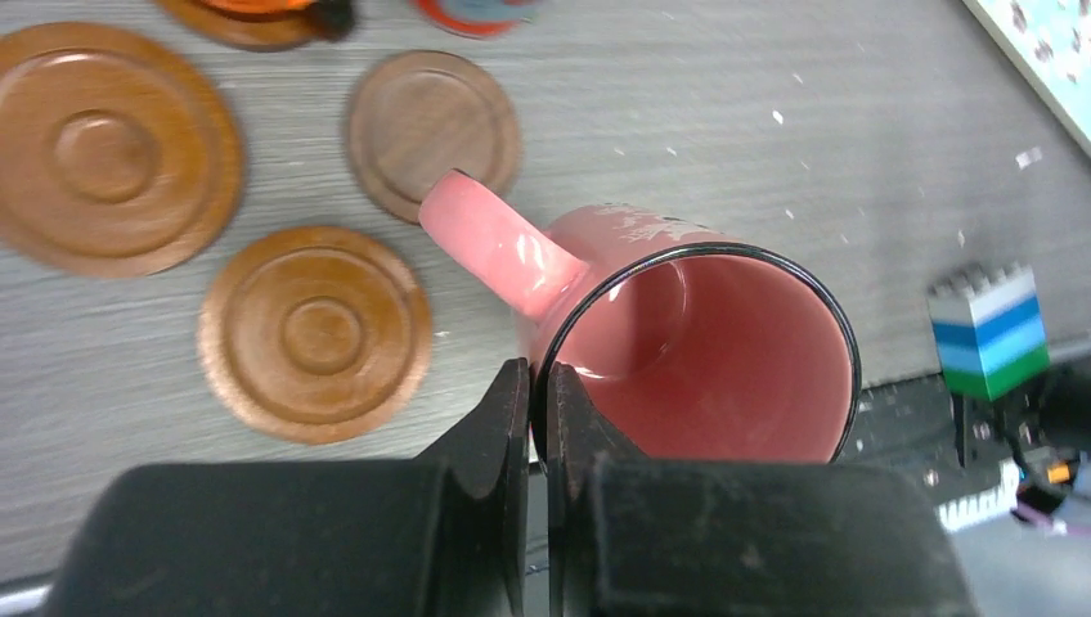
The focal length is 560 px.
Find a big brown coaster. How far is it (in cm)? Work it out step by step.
Location: (315, 318)
Opposite edges: (198, 335), (431, 335)
Size in the image = 431 - 198 = 233 px
True size ~ 10.8 cm
Distance = focal length * true size / size in the image = 560 * 10.8 / 233 = 26.0 cm
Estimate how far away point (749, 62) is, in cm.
34.3
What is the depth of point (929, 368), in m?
0.415
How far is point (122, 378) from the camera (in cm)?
25.9
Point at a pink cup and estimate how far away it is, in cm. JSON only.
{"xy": [699, 330], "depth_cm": 19.1}
